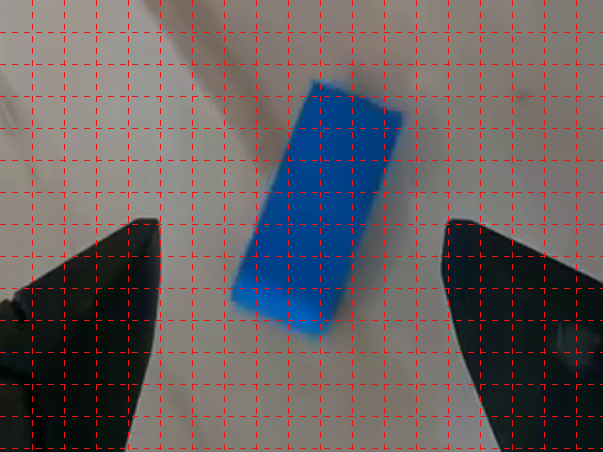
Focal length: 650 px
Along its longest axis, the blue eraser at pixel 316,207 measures 0.050 m.
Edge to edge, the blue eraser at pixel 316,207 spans 0.021 m.
